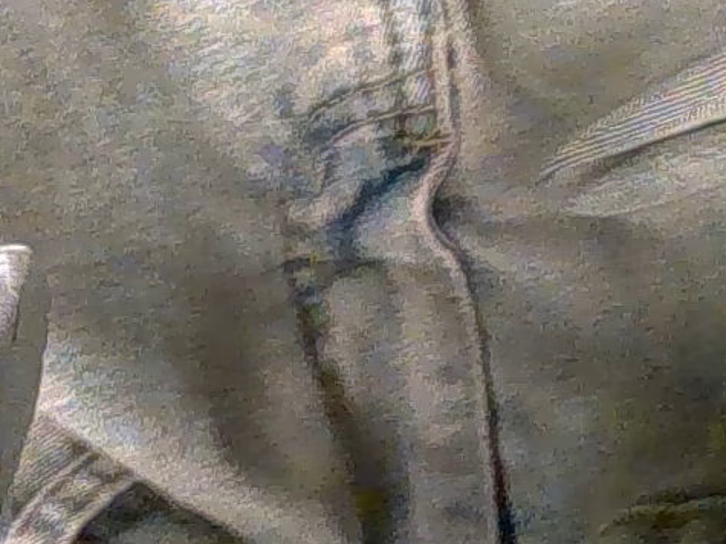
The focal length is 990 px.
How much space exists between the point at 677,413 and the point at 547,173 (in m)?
0.06

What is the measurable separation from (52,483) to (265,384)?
0.148ft

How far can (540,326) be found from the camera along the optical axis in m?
0.21

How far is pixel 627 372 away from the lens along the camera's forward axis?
19.6cm

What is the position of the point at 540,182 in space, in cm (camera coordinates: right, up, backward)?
(3.7, 1.9, -21.3)

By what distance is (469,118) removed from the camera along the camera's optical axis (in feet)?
0.69

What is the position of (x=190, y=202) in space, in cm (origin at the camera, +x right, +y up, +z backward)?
(-3.7, 1.4, -20.7)

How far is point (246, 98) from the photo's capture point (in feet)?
0.71

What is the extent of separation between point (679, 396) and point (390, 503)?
0.06 metres

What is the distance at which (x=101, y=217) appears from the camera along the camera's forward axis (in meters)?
0.19

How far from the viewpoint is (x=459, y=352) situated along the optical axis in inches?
8.20

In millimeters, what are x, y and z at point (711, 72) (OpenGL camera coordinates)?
(56, 32, -163)

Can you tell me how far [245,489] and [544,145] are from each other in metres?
0.09

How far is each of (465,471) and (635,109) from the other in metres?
0.08

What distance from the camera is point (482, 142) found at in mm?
212

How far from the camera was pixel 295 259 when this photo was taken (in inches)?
8.60

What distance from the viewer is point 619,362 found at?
0.20m

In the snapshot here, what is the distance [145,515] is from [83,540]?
0.042 ft
